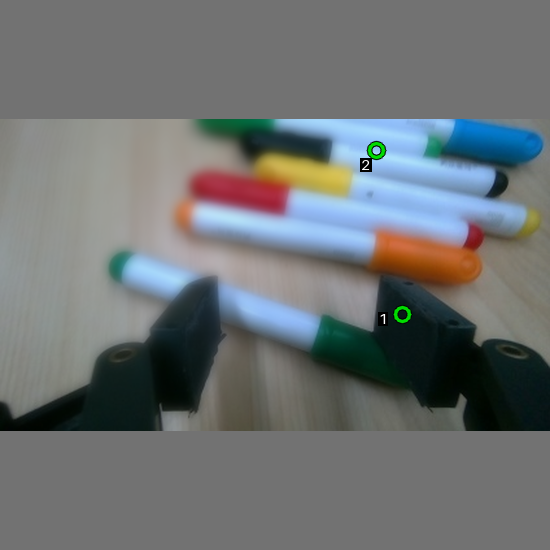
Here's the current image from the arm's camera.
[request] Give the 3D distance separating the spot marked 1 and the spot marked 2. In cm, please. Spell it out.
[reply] Ten centimetres
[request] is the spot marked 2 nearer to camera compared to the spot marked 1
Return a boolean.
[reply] False
